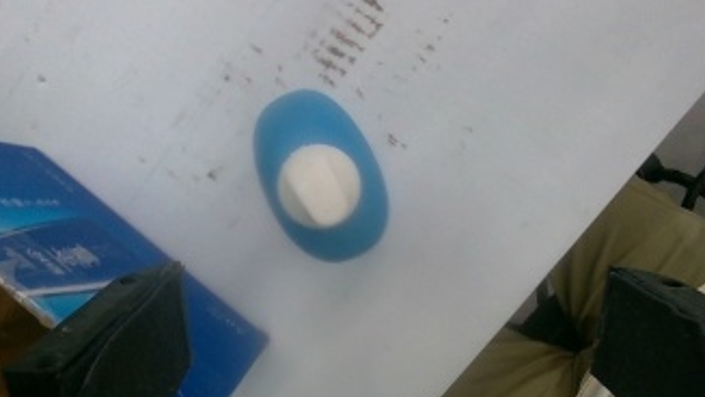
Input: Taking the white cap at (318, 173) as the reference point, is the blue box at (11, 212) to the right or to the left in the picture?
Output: left
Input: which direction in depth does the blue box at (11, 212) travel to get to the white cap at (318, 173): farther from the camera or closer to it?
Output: closer
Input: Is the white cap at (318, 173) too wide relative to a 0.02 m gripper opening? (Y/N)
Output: Y
